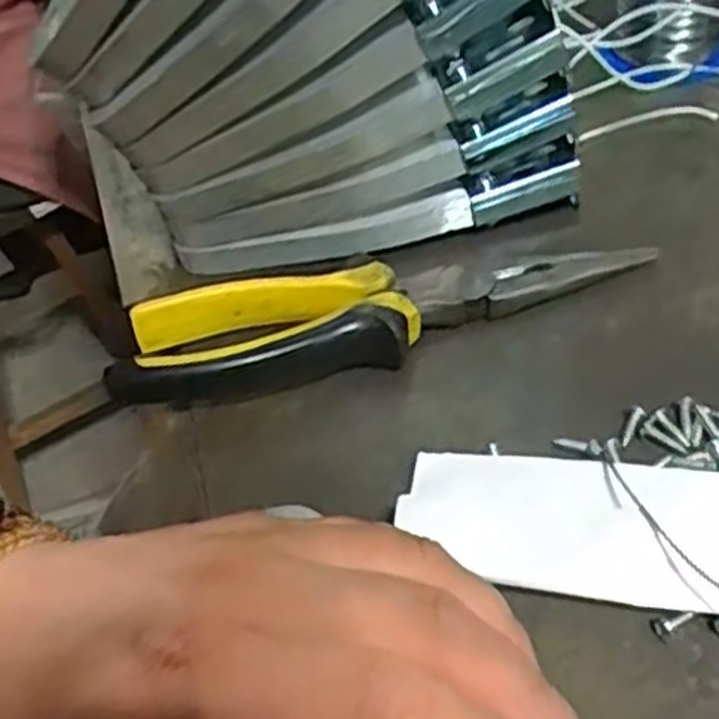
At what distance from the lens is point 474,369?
1.010ft

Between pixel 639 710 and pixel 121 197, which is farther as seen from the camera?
pixel 121 197

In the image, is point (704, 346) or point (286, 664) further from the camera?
point (704, 346)

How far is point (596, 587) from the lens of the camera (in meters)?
0.24

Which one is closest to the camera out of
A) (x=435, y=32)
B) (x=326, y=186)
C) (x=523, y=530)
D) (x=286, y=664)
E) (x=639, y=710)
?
(x=286, y=664)

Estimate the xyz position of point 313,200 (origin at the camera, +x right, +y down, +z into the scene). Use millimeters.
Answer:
(-17, -59, 332)

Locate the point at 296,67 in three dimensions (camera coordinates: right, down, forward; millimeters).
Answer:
(-21, -96, 295)

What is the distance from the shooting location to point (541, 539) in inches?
9.77

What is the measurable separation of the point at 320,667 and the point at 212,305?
0.17m

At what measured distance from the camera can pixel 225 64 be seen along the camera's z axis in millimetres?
294

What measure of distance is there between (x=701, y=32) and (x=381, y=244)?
20.6 centimetres

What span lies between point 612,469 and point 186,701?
14.2 centimetres

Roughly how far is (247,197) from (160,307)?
54 mm

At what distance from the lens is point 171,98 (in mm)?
303

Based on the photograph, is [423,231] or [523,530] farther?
[423,231]

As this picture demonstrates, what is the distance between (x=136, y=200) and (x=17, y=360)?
1.09 meters

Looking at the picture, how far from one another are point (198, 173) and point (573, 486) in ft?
0.56

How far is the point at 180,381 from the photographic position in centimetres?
29.1

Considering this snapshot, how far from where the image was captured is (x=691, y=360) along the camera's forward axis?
0.978 ft

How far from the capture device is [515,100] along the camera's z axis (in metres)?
0.32

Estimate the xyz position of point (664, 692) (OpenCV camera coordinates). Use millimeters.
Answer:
(75, 82, 227)

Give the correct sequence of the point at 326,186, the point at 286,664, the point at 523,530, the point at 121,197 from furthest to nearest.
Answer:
the point at 121,197 → the point at 326,186 → the point at 523,530 → the point at 286,664

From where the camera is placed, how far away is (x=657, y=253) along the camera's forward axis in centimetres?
33.4
